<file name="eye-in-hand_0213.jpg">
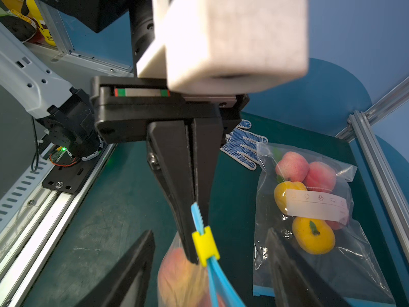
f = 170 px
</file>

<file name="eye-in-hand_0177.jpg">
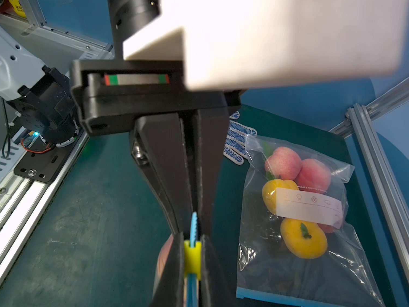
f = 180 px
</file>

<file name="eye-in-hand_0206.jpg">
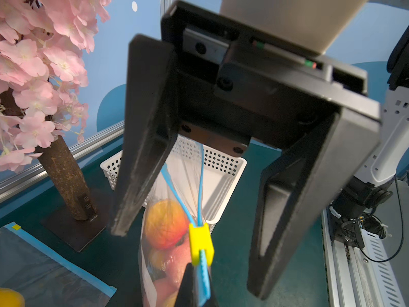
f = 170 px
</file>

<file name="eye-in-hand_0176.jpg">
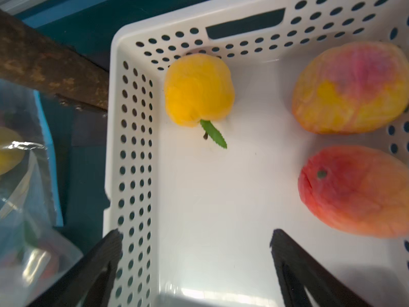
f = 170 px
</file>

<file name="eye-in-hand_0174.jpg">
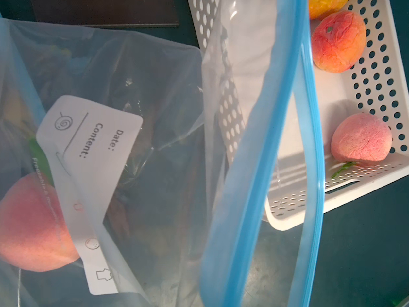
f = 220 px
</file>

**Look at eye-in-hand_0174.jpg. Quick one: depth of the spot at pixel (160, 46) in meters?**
Depth: 0.265 m.

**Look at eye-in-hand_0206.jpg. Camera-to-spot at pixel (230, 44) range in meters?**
It's roughly 0.074 m from the lens.

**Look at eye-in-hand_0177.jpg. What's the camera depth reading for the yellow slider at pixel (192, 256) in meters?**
Approximately 0.084 m.

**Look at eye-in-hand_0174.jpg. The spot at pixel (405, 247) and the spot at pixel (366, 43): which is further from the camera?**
The more distant is the spot at pixel (405, 247).

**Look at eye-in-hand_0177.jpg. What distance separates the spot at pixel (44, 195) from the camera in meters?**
Looks like 0.321 m.

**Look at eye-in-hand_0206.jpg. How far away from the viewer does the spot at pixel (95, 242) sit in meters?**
Approximately 0.344 m.

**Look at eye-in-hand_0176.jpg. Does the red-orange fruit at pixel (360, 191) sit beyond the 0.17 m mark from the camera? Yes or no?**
no

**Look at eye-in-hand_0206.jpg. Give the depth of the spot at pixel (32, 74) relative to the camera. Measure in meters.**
0.191 m, roughly.

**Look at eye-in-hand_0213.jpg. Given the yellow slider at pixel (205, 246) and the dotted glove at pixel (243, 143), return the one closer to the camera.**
The yellow slider is the nearer one.

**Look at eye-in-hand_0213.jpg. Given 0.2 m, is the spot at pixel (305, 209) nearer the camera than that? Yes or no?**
no

